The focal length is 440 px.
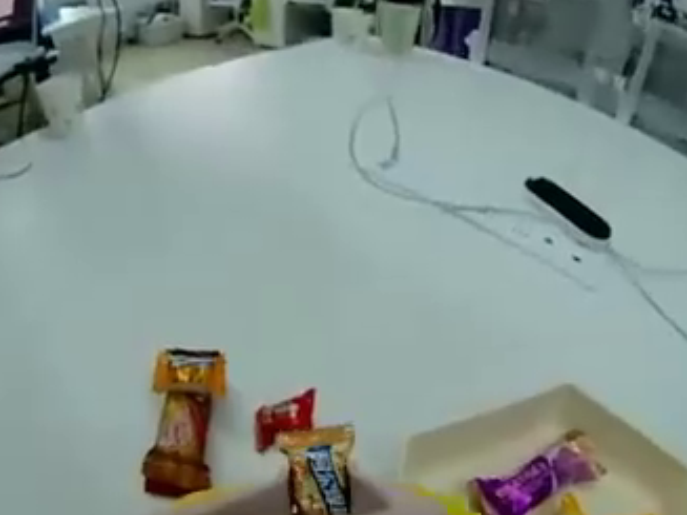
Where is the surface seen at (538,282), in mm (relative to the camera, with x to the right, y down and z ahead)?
(171, 21, 361)

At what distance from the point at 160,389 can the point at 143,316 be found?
0.328 ft

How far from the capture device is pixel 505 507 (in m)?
0.20

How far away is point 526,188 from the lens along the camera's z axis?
47.0 centimetres

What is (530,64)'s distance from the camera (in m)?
1.46

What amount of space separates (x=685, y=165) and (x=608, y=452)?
2.392ft

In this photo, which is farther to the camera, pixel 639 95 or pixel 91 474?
pixel 639 95

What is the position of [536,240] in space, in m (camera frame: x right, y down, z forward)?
(0.190, -0.018, 0.407)

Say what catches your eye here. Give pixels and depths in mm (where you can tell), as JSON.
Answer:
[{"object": "orange snack pack", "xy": [183, 429], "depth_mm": 210}, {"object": "red candy", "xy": [284, 417], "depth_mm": 231}, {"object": "container", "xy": [484, 438], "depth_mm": 231}, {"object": "round white table", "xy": [61, 284], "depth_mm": 319}, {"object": "black remote", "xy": [564, 211], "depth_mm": 440}, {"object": "small gold-and-blue wrapped candy", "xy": [316, 474]}]

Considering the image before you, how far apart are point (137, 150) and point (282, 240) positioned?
0.27m

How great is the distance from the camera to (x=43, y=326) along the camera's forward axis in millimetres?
282

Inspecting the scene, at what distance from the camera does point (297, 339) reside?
0.30 m

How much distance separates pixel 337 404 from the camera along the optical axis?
0.26 metres

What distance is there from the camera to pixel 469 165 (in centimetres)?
51.5

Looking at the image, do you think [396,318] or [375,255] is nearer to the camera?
[396,318]

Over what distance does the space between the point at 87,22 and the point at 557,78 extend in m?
2.11

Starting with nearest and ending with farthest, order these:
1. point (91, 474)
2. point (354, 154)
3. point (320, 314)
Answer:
point (91, 474)
point (320, 314)
point (354, 154)

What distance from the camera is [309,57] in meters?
0.86
